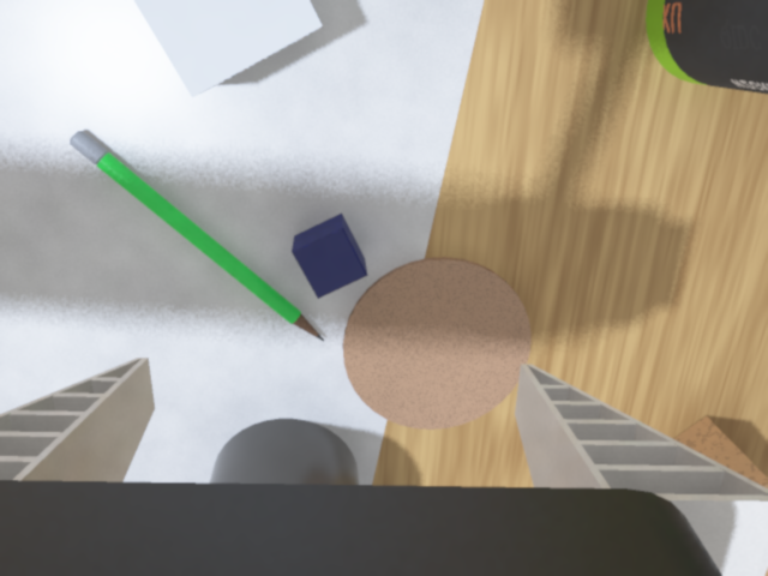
How much farther forward along the approach axis is the coaster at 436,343 than the fingertips? (in metres)

0.118 metres.

I need to center on the pen. Shift left or right?

Left.

how much to move the arm left or right and up or down so it lines up with the cube at 329,256
(in metres)

0.008 metres to the left, 0.008 metres up.

Given the gripper's current pointing direction, how far ahead of the fingertips is the cube at 329,256? (in metres)

0.094 metres.

in gripper-cam coordinates, is the spot at pixel 525,100 an up move or a down move?

Up.

